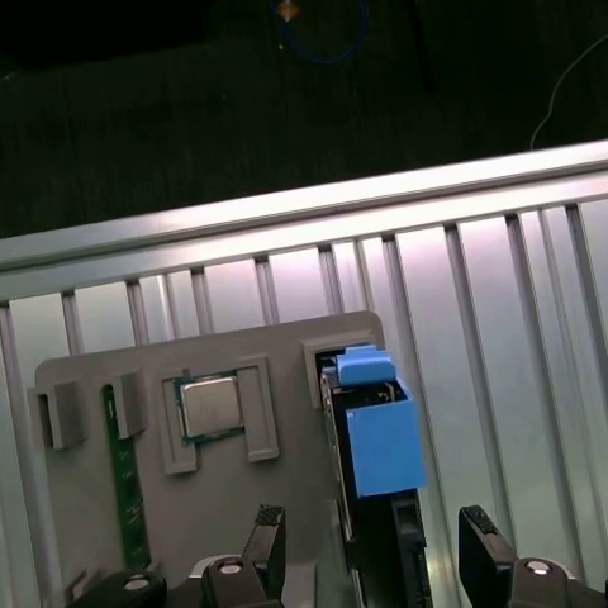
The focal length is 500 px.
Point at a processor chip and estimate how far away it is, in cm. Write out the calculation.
Location: (214, 405)
Endpoints: (205, 377), (214, 439)
Size in pixels = √((214 - 205)² + (439 - 377)²) = 63 px
Real size ≈ 3.6 cm
Distance = focal length × real size / size in pixels = 500 × 3.6 / 63 = 28.6 cm
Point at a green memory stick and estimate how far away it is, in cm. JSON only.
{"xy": [127, 488], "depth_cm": 27.6}
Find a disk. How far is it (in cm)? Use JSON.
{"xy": [373, 437], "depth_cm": 14.7}
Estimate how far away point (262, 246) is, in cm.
30.7
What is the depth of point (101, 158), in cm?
110.0
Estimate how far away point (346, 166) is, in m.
1.11
